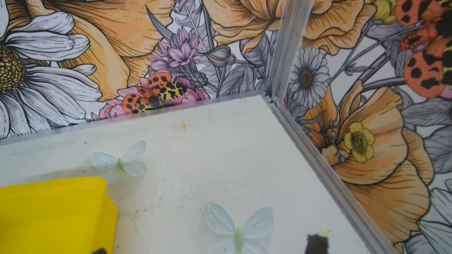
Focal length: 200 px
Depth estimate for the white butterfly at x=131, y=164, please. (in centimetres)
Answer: about 37.3 centimetres
